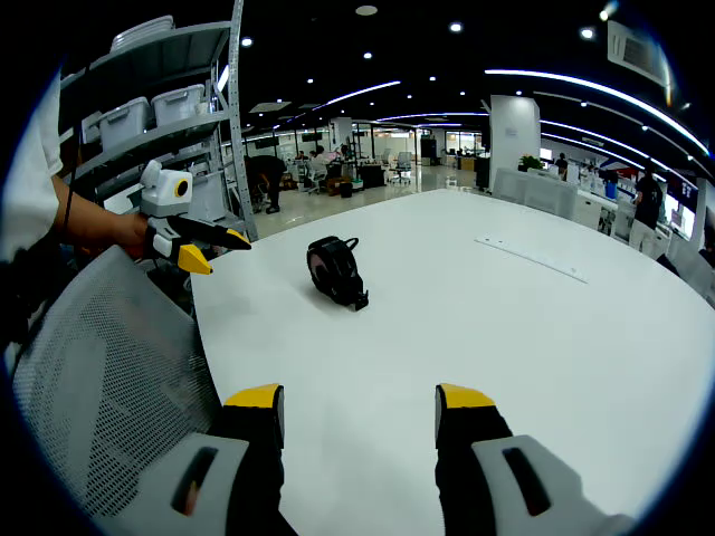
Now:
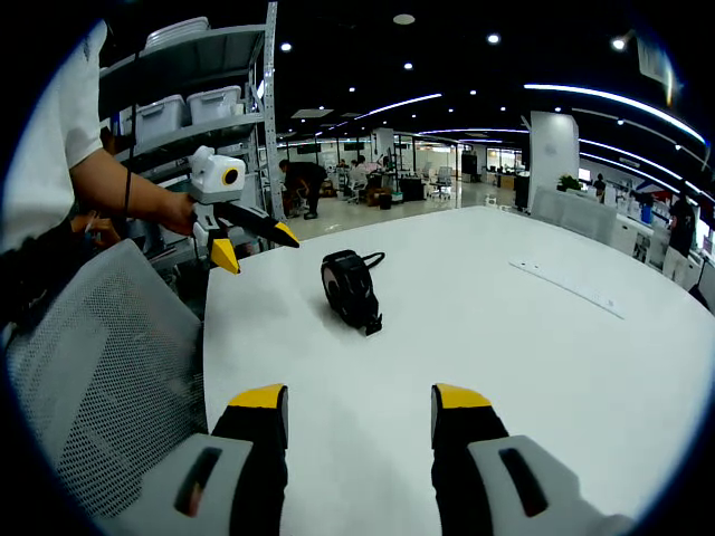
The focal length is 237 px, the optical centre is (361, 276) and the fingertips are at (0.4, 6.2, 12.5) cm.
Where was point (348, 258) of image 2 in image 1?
[332, 243]
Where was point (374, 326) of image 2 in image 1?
[362, 302]
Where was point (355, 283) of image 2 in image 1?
[342, 264]
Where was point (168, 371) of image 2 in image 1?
[171, 373]
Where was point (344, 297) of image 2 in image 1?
[332, 279]
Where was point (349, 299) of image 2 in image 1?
[337, 280]
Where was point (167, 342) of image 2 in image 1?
[165, 345]
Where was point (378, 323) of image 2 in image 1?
[365, 299]
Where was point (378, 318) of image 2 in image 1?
[364, 295]
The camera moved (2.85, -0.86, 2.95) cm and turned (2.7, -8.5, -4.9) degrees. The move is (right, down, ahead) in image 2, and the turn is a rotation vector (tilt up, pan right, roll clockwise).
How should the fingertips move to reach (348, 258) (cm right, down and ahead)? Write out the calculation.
Same point in image 1: (332, 243)
Lens distortion: small
With the camera's turn undone = (332, 243) rotated by (-2.7, 8.5, 4.9) degrees = (370, 254)
Disparity in x = 370 - 348 = 22 px
Pixels from centre = 370 - 361 = 9 px
Depth = (focal length × move right - pixels from centre × move ahead) / disparity = (237 × 2.85 - 9 × 2.95) / 22 = (675.45 - 26.55) / 22 = 648.9 / 22 = 29.5 cm
Right of the camera = (x - centre x) × depth / focal length = (348 - 361) × 29.5 / 237 = -1.6 cm
Down from the camera = (y - centre y) × depth / focal length = (258 - 276) × 29.5 / 237 = -2.2 cm
From the fingertips = (right, down, depth) - fingertips = (-1.6, -2.2, 29.5) - (0.4, 6.2, 12.5) = (-2.0, -8.4, 17.0) cm
Between the fingers? no
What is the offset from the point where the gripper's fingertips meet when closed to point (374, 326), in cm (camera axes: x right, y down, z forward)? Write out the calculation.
Same point in image 1: (362, 302)
Lens distortion: small
With the camera's turn undone = (362, 302) rotated by (-2.7, 8.5, 4.9) degrees = (395, 315)
Disparity in x = 395 - 374 = 21 px
Pixels from centre = 395 - 361 = 34 px
Depth = (focal length × move right - pixels from centre × move ahead) / disparity = (237 × 2.85 - 34 × 2.95) / 21 = (675.45 - 100.3) / 21 = 575.15 / 21 = 27.4 cm
Right of the camera ≈ 1.5 cm
Down from the camera ≈ 6.0 cm
From the fingertips = (right, down, depth) - fingertips = (1.5, 6.0, 27.4) - (0.4, 6.2, 12.5) = (1.1, -0.2, 14.9) cm
Between the fingers? no
